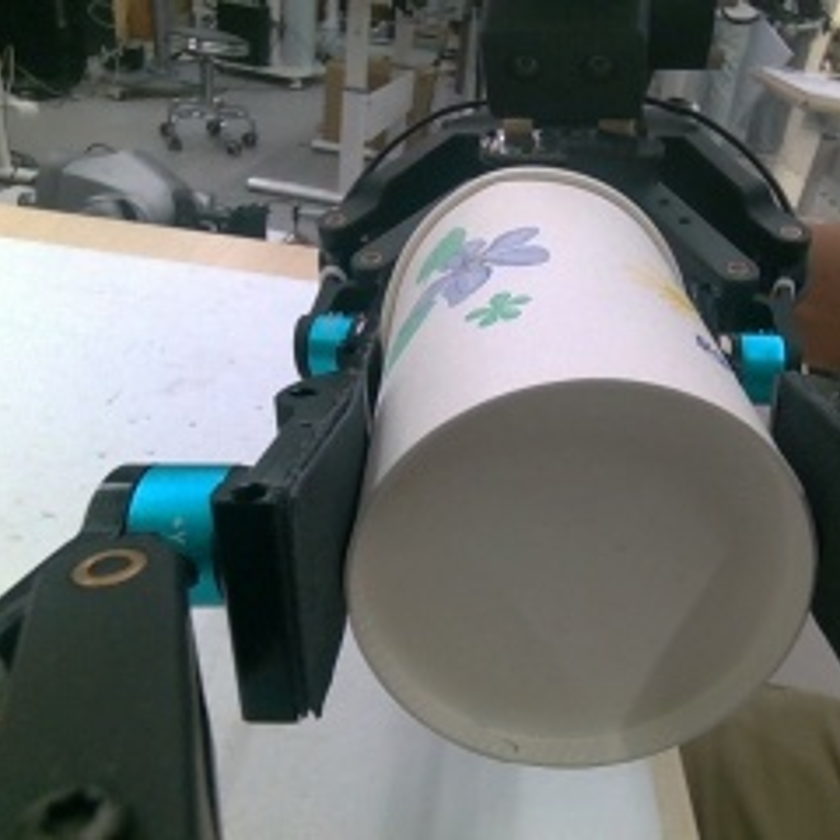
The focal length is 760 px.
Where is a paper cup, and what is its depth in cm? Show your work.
Pixel: (579, 572)
Endpoints: (373, 442), (802, 504)
Span in the image = √((802 - 373)² + (504 - 442)²) = 433 px
Real span ≈ 4.7 cm
Distance = focal length × real span / span in the image = 760 × 4.7 / 433 = 8.2 cm
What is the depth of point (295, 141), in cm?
328.7
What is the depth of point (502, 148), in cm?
20.1
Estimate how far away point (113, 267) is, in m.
0.493
